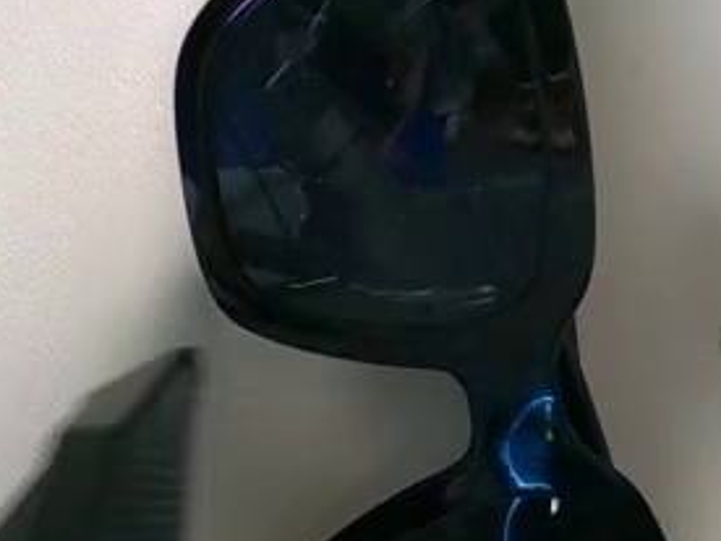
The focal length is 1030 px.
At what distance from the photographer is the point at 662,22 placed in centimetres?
14.7

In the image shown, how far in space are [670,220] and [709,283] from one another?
0.01 m

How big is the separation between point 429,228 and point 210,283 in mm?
30

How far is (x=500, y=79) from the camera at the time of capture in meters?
0.13

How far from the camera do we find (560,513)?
0.401 ft

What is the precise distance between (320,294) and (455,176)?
0.02 m

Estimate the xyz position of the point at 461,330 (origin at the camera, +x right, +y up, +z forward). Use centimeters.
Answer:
(1.3, -0.8, 13.0)

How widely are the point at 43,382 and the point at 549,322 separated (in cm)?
6.6

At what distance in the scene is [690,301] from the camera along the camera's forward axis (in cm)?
14.1

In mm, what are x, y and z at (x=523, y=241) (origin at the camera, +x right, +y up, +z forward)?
(21, 4, 130)

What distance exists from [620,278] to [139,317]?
0.214 ft

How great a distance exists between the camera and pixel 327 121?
135 mm

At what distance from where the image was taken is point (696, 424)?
13.8cm

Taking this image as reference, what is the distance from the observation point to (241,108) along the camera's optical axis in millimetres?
138

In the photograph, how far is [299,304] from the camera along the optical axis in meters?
0.14

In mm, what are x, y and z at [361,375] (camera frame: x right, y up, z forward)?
(0, -14, 137)

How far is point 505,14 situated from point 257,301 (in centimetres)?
4.9

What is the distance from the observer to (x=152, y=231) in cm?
13.8
